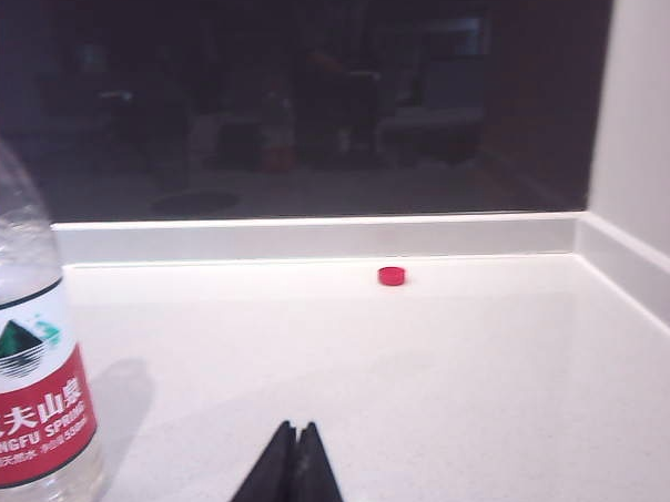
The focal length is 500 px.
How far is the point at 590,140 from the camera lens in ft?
2.098

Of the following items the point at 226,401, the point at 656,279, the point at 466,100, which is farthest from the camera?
the point at 466,100

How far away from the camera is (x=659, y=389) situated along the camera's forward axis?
1.199ft

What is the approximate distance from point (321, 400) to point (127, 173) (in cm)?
44.4

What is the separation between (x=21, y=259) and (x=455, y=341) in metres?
0.336

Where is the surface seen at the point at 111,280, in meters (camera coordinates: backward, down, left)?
(-0.623, 0.036, 0.271)

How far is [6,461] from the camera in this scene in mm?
242

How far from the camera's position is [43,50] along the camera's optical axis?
61.5 cm

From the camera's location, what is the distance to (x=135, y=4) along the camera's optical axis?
1.962 feet

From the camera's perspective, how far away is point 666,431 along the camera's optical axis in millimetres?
321

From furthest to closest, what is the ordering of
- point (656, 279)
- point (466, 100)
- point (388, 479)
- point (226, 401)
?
1. point (466, 100)
2. point (656, 279)
3. point (226, 401)
4. point (388, 479)

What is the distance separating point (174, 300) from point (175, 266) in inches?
4.72

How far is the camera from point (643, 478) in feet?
0.934

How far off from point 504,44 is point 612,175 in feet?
0.673

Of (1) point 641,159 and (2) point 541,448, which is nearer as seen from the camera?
(2) point 541,448

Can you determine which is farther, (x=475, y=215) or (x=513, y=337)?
(x=475, y=215)

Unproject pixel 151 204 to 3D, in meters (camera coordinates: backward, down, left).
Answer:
(-0.676, -0.062, 0.243)

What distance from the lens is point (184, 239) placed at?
0.663 m

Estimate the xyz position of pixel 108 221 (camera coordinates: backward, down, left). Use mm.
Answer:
(-683, -40, 302)

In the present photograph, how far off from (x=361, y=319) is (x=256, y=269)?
19.8cm

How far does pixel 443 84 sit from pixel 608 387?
40.3 centimetres

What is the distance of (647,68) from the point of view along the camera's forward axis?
1.734 feet

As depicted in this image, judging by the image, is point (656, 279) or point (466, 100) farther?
point (466, 100)
